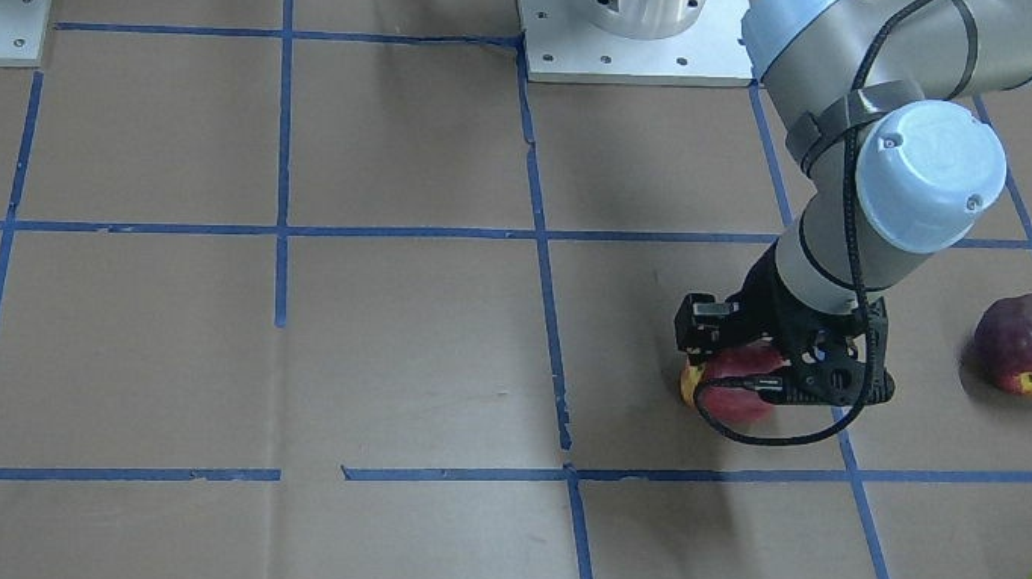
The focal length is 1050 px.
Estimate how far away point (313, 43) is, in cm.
109.0
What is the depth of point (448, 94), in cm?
106.1
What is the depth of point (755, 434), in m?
0.893
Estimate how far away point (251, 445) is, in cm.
86.5
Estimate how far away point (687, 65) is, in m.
1.082
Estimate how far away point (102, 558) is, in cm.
81.1
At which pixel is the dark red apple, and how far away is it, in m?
(1025, 343), 0.872 m
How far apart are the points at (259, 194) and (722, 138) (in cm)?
46.3
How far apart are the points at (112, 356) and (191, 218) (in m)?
0.156
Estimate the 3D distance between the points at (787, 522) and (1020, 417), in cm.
24.2
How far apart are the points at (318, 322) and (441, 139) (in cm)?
24.0
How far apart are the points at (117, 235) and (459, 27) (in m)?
0.421
